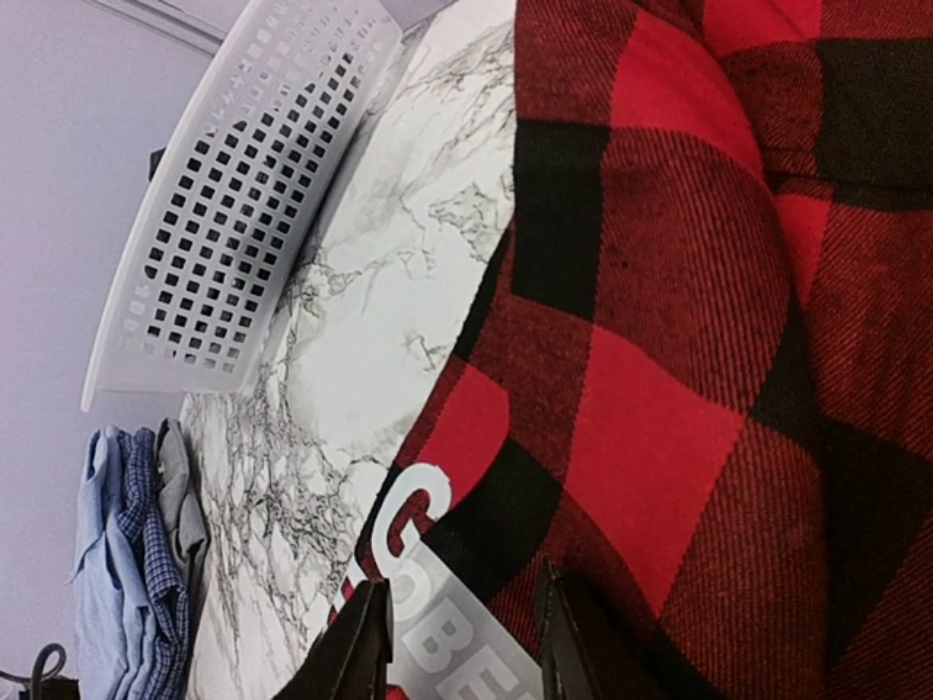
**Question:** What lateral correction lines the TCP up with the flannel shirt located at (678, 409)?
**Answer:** Right 36 mm.

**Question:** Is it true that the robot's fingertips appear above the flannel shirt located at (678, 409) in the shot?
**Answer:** No.

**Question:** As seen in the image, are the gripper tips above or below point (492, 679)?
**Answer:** Above.

